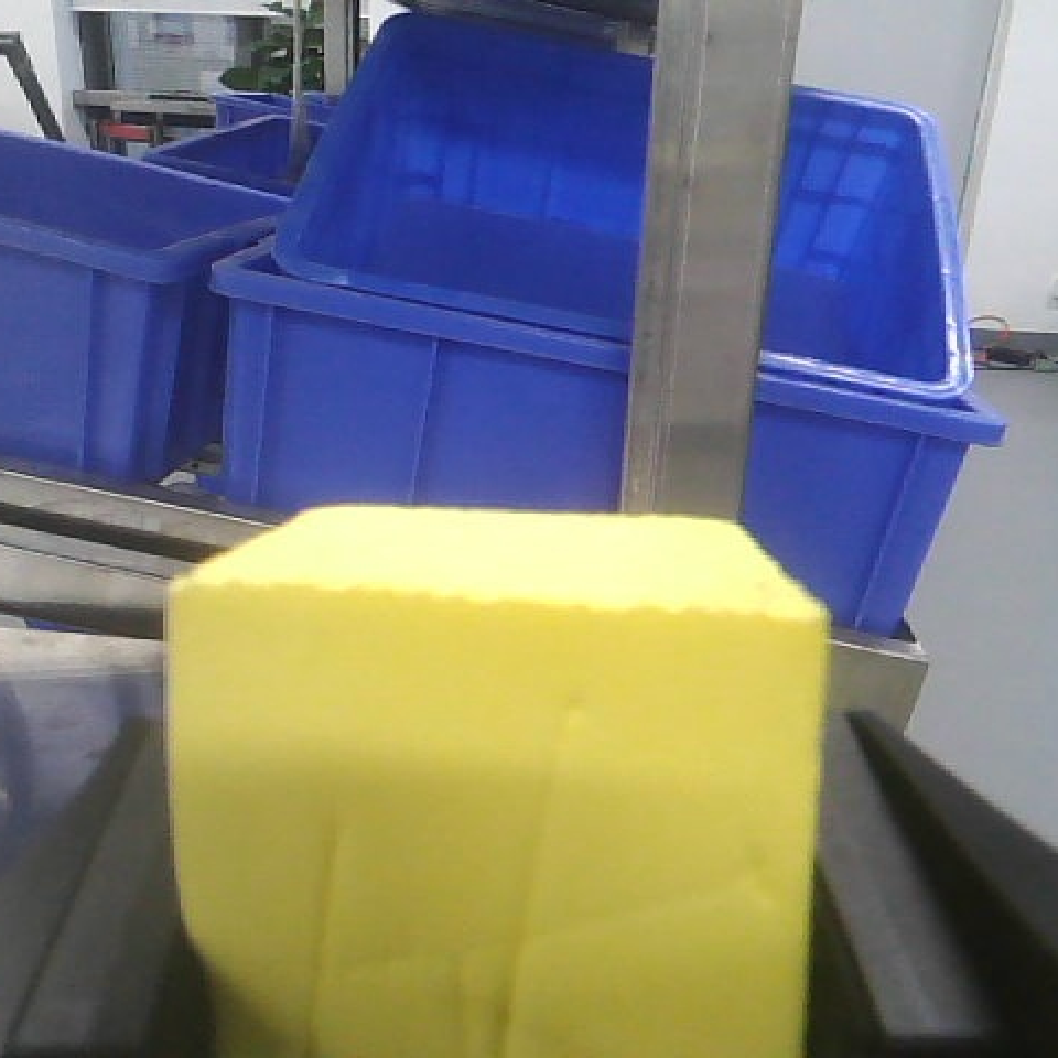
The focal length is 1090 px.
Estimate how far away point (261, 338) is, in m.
0.656
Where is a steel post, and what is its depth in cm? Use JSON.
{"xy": [708, 267], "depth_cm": 54.0}
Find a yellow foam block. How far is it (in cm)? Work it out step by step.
Position in the image: (499, 772)
Edge pixels: (168, 781), (818, 781)
Size in the image = 818 − 168 = 650 px
Actual size ≈ 4.8 cm
Depth = focal length × actual size / size in the image = 1090 × 4.8 / 650 = 8.0 cm
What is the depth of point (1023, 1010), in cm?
7.3
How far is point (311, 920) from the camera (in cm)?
8.4
